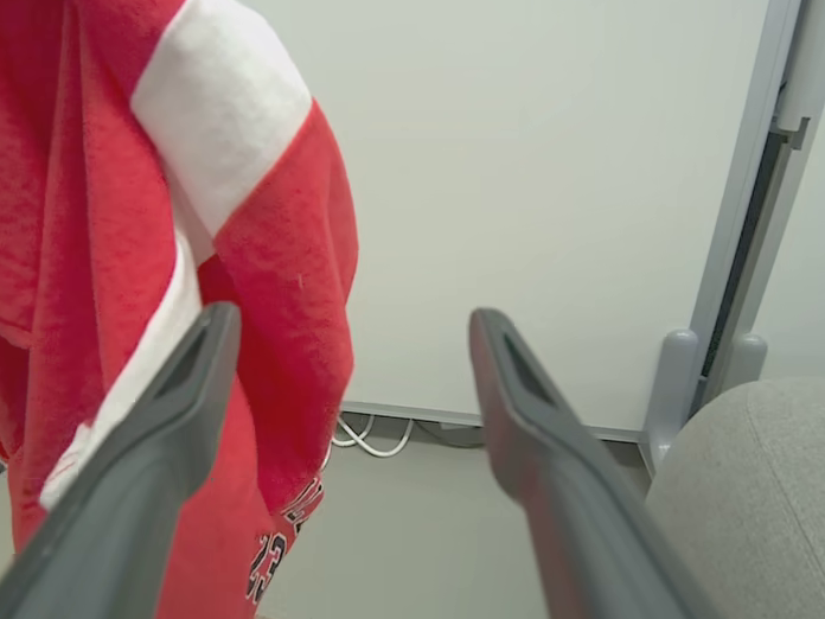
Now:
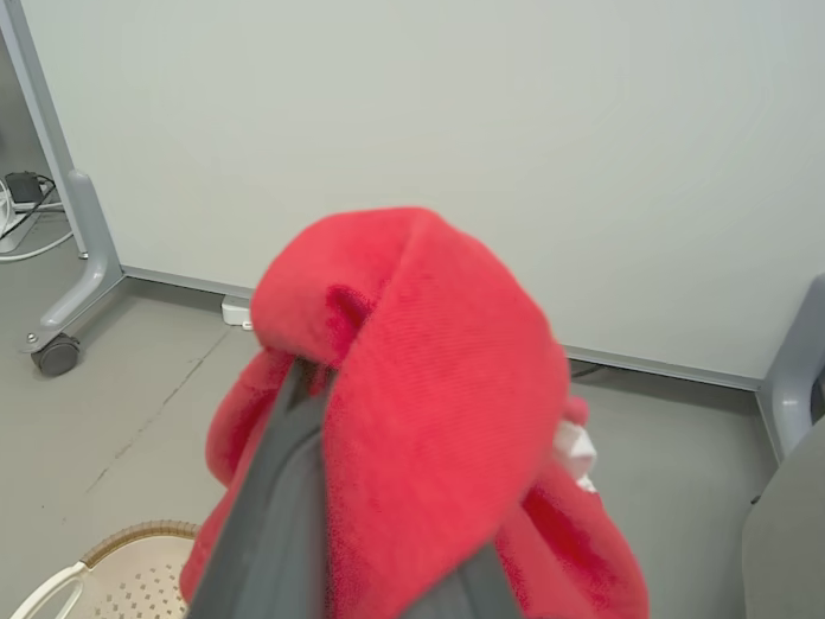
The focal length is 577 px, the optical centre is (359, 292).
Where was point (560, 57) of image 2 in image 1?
[440, 168]
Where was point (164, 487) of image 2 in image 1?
hidden
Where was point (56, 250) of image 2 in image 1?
out of view
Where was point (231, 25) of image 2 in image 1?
hidden
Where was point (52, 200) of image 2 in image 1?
out of view
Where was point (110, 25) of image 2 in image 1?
hidden
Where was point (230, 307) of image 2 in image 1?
hidden
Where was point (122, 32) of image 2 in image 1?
hidden
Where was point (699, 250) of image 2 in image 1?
[572, 320]
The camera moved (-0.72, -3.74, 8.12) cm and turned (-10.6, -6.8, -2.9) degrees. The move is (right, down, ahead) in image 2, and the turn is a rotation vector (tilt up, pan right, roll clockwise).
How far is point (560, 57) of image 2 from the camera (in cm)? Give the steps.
In image 1: (440, 168)
Lens distortion: small
With the camera's turn undone = (440, 168) rotated by (10.6, 6.8, 2.9) degrees = (528, 52)
Parallax in x = 528 - 560 = -32 px
Pixels from centre = 528 - 359 = 169 px
Depth = (focal length · move right - pixels from centre · move ahead) / parallax = (577 · (-0.72) - 169 · 8.12) / (-32) = (-415.44 - 1372.28) / (-32) = -1787.72 / (-32) = 55.9 cm
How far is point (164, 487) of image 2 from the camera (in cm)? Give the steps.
In image 1: hidden, so can't triangulate
Estimated depth ≈ 69.0 cm
